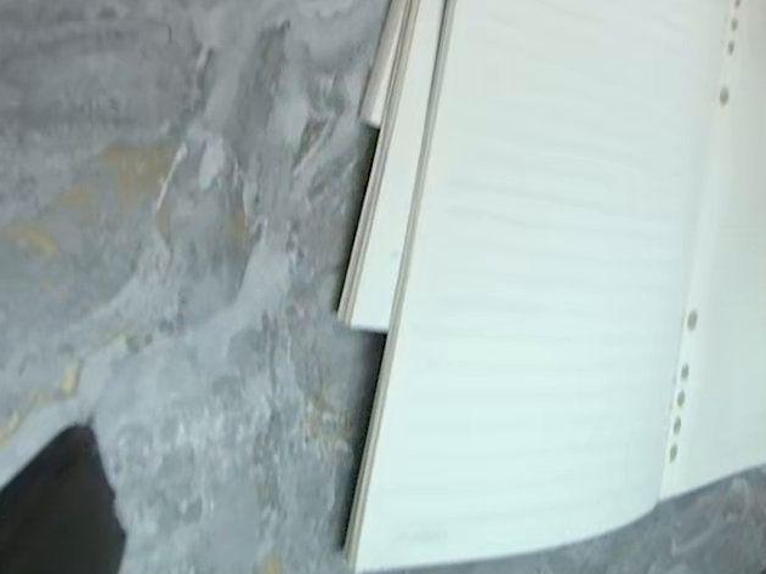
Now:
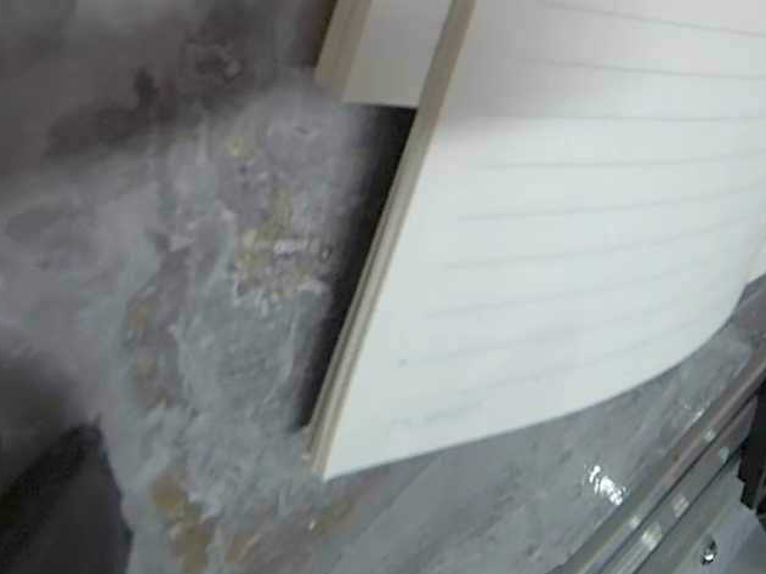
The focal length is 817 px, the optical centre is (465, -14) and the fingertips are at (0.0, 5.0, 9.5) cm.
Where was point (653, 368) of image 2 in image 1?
[594, 526]
